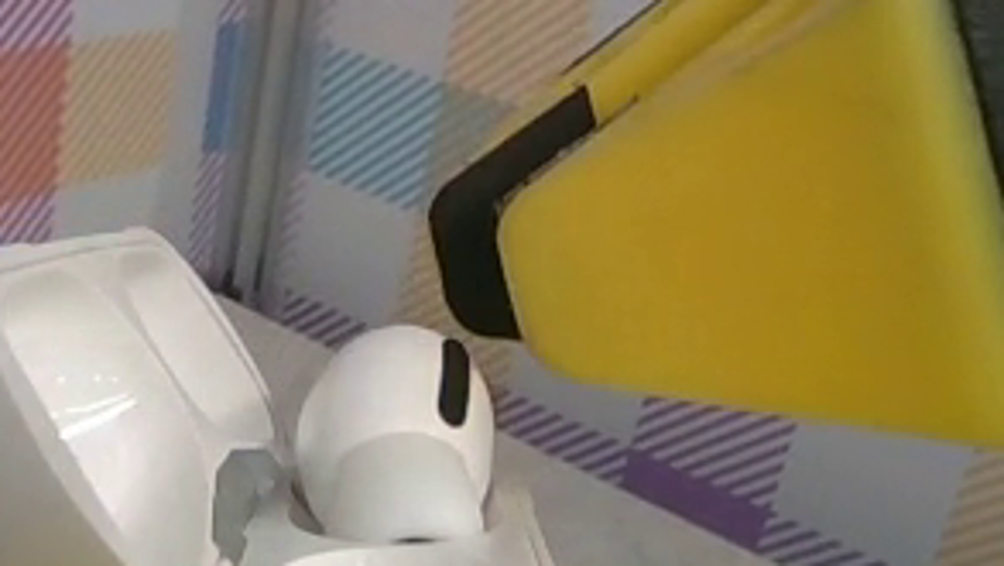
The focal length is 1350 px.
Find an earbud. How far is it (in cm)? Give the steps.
Location: (399, 416)
Endpoints: (296, 435), (491, 435)
Size in the image = 491 - 296 = 195 px
True size ≈ 1.4 cm
Depth = focal length × true size / size in the image = 1350 × 1.4 / 195 = 9.7 cm
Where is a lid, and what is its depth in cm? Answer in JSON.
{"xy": [46, 430], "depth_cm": 5.8}
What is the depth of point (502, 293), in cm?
13.7
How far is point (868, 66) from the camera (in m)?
0.09
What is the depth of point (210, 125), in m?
0.88
